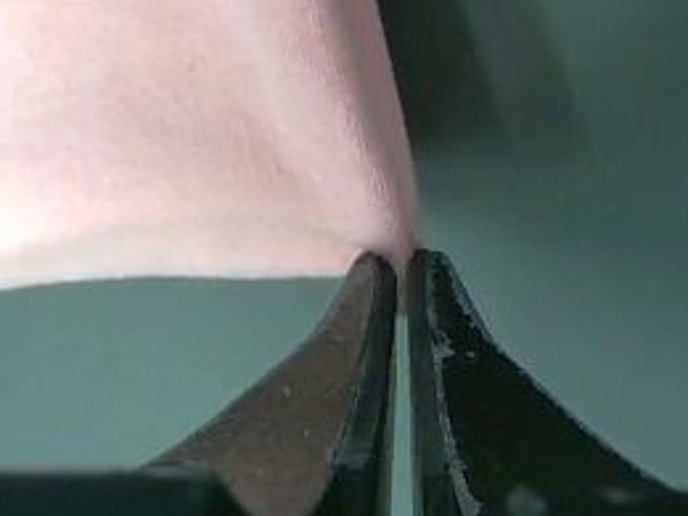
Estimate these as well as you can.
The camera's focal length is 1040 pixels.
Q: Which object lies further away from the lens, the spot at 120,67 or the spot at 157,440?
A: I think the spot at 157,440.
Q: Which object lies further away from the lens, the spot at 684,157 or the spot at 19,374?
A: I think the spot at 19,374.
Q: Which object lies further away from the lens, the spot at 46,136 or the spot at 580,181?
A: I think the spot at 46,136.
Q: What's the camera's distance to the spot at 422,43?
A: 15.0 cm or so.
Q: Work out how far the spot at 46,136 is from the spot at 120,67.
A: ~2.3 cm
